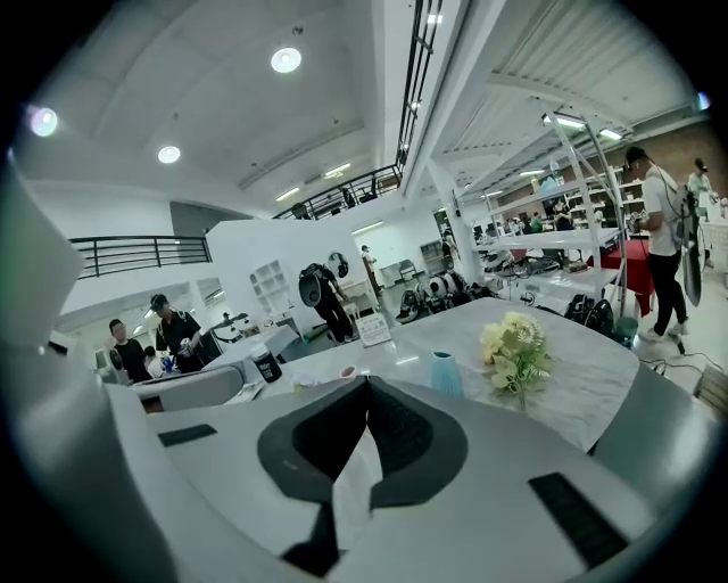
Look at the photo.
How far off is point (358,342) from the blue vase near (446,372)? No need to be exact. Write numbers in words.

Fifty-two centimetres.

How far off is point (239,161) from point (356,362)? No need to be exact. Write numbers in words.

Seven hundred twenty-three centimetres.

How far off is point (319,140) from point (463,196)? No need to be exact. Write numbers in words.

Five hundred seventy-seven centimetres.

